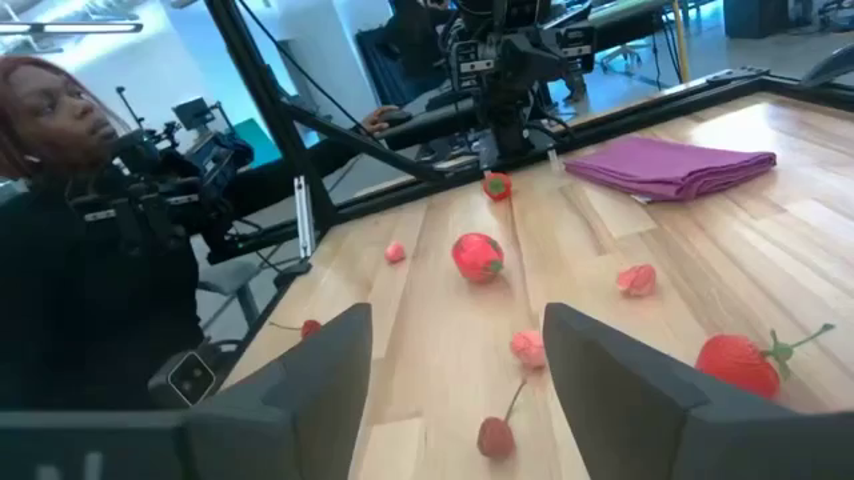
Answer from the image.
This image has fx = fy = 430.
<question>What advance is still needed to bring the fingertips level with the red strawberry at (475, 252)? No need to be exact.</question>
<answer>The red strawberry at (475, 252): 30 cm.</answer>
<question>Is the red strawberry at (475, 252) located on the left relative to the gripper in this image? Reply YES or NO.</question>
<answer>NO</answer>
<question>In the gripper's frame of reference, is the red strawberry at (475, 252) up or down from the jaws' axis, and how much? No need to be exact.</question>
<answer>It's 11 cm down in the gripper's frame.</answer>
